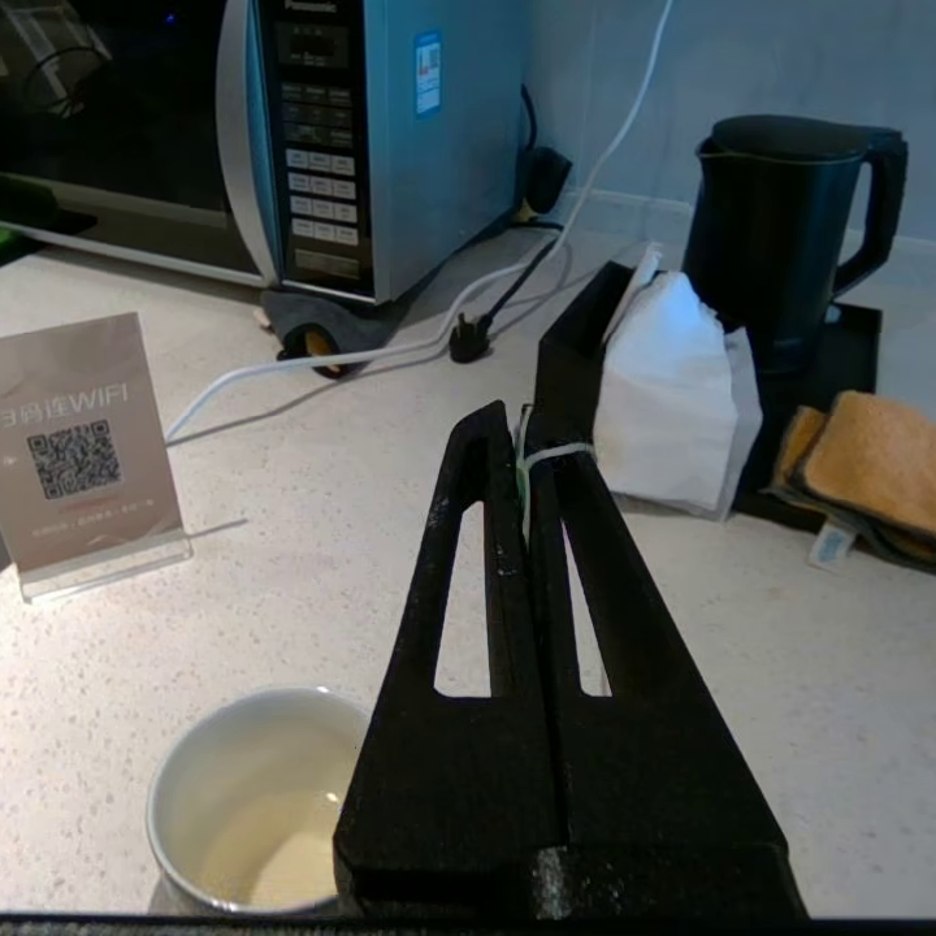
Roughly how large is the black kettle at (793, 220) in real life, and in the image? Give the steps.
Actual size ≈ 19.8 cm
Edge pixels: (773, 372), (807, 119)
Size in the image = √((807 − 773)² + (372 − 119)²) = 255 px
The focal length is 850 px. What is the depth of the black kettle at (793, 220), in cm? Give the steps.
Distance = focal length × actual size / size in the image = 850 × 19.8 / 255 = 66.0 cm
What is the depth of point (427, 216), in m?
0.77
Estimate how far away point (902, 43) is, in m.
0.77
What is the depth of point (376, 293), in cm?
72.9
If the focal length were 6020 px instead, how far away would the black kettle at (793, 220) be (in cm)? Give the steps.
Distance = focal length × actual size / size in the image = 6020 × 19.8 / 255 = 467.4 cm
